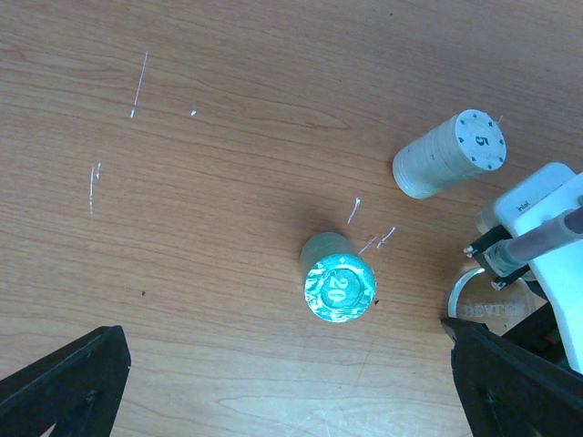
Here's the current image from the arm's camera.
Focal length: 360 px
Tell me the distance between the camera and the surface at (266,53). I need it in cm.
24.6 centimetres
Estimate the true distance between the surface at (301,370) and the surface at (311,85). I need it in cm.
19.7 centimetres
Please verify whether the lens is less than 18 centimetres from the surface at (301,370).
No
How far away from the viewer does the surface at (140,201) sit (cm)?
23.3 centimetres
